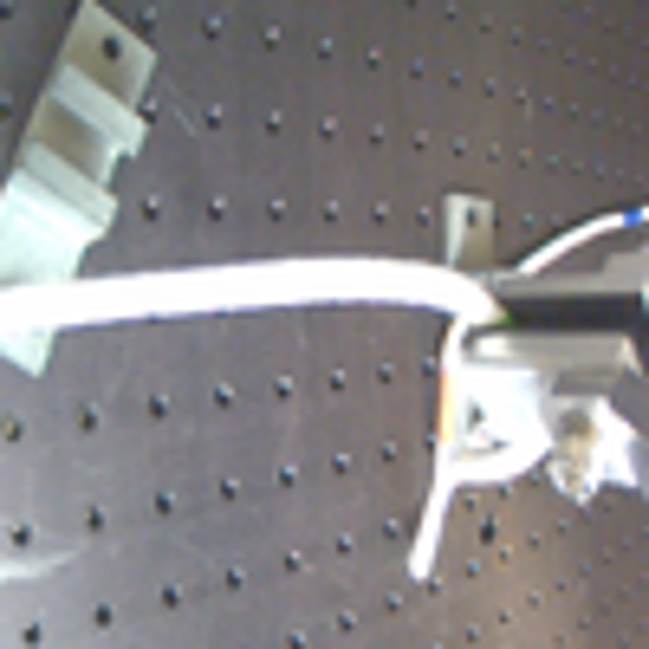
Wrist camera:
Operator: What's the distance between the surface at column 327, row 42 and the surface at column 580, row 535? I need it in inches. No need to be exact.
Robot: About 10 inches
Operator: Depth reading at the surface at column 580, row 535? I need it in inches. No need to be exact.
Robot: About 14 inches
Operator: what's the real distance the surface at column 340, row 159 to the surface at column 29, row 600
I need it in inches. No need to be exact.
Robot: About 7 inches
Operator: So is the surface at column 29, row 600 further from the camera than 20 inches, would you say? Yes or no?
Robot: No
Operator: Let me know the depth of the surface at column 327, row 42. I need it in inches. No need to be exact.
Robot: About 10 inches
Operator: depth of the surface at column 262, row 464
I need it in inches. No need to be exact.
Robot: About 10 inches
